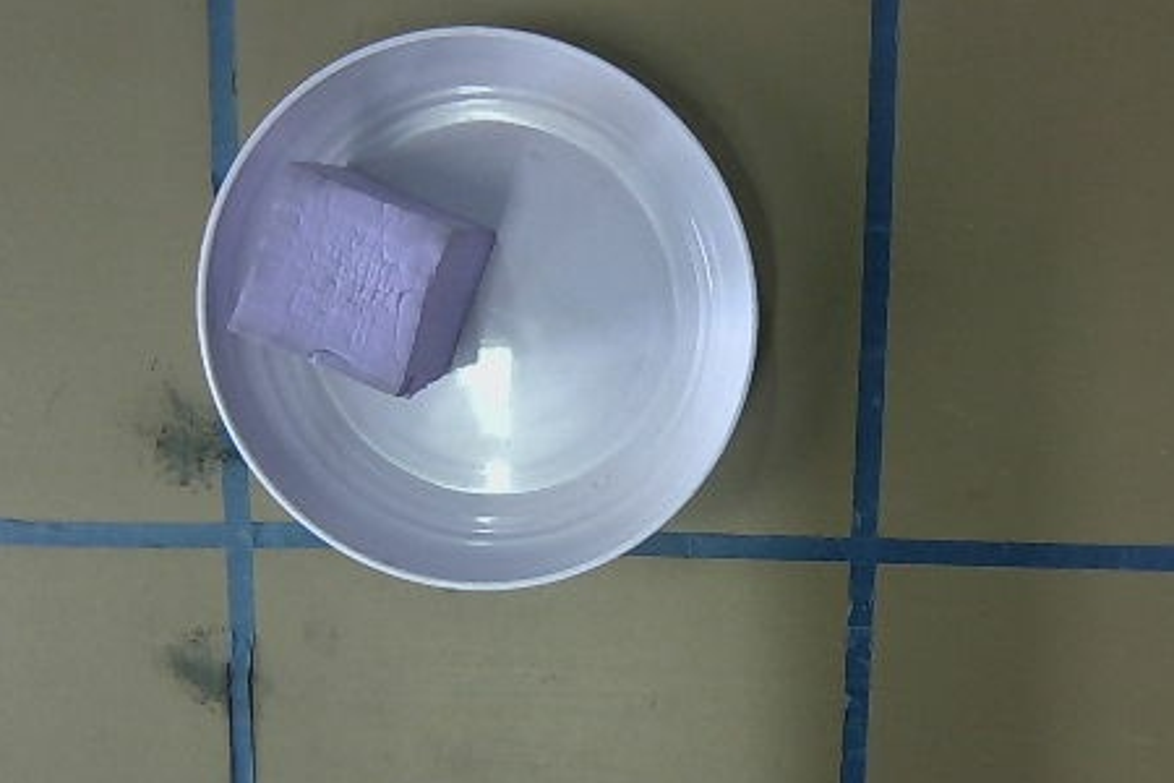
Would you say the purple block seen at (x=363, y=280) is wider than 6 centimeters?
yes

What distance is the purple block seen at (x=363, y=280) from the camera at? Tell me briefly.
I'd say 39.2 centimeters.

